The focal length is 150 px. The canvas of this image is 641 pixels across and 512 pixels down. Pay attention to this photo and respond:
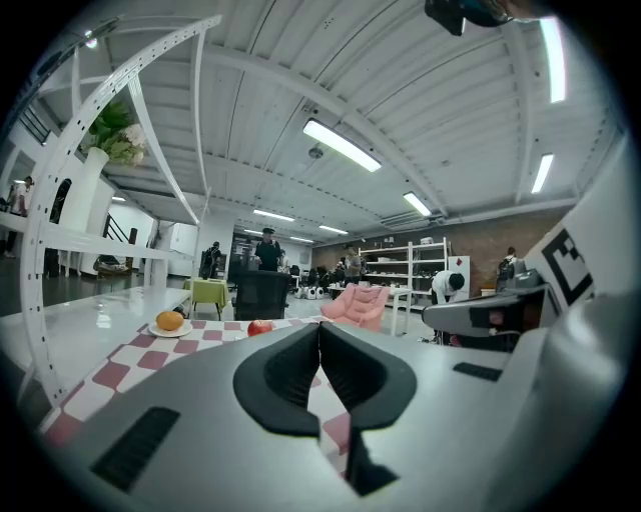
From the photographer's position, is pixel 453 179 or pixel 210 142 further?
pixel 453 179

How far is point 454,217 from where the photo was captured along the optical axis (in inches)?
133.65

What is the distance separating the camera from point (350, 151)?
1.680 meters

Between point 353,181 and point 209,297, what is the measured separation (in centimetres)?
340.0

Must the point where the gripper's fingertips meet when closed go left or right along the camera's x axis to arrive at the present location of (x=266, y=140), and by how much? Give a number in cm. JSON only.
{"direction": "left", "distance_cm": 82.3}

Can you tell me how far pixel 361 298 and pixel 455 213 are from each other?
157.86 inches

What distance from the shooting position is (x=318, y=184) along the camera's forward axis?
314.0 cm

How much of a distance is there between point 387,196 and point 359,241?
95.16 inches

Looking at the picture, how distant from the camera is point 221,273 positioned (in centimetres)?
432.8

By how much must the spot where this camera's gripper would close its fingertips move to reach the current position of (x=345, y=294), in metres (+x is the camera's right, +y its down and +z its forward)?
(0.340, 0.535, 1.952)

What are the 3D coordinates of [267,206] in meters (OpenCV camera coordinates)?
(-1.584, -1.408, 4.339)

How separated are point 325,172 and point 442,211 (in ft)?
10.500

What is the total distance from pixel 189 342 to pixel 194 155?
1.404 m

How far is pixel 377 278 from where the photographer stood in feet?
16.044

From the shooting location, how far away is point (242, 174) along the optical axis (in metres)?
2.487

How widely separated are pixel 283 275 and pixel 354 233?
4.650 meters

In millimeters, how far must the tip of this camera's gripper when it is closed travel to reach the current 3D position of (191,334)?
554

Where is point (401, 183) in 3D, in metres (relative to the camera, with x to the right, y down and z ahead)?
(1.682, -1.447, 2.766)

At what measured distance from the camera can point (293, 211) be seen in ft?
15.325

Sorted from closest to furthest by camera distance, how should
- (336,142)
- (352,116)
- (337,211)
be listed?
(352,116) < (336,142) < (337,211)

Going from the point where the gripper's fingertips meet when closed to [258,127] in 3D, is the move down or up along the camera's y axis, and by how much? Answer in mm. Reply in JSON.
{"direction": "up", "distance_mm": 1814}

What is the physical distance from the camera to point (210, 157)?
2.079 m

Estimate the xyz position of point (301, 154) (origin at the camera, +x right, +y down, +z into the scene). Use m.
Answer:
(-0.304, -1.644, 2.251)

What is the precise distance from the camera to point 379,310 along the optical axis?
150.7 cm

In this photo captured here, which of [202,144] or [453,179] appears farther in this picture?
[453,179]

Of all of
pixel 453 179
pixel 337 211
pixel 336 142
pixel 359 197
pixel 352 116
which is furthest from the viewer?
pixel 337 211

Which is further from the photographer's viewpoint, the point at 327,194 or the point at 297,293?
the point at 297,293
